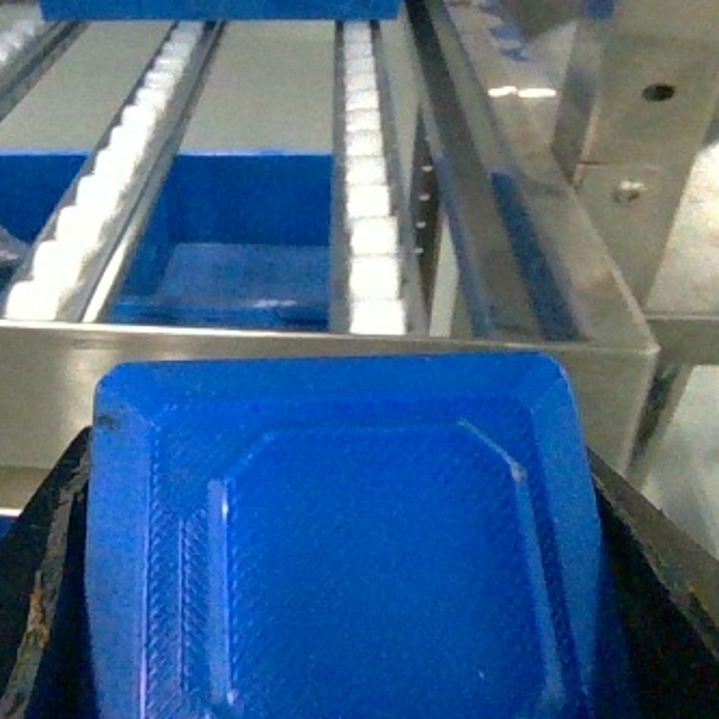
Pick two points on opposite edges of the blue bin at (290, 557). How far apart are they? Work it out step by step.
Real size ≈ 4.4 cm
Edges: (87, 557), (603, 557)
Size in the image = 603 − 87 = 516 px
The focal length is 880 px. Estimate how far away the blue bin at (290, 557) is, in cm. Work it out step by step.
Distance from the camera = focal length × real size / size in the image = 880 × 4.4 / 516 = 7.5 cm
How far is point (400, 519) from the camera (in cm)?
7.0
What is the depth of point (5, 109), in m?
0.674
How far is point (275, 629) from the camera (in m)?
0.066
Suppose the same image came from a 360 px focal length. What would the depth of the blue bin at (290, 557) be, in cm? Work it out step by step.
Distance from the camera = focal length × real size / size in the image = 360 × 4.4 / 516 = 3.1 cm
